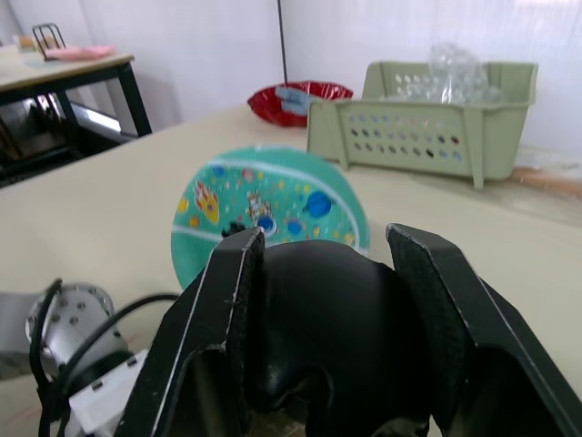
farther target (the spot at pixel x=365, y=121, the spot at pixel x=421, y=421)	spot at pixel x=365, y=121
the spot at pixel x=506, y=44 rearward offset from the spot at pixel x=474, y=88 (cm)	15.2
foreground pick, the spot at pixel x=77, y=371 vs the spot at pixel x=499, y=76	spot at pixel x=77, y=371
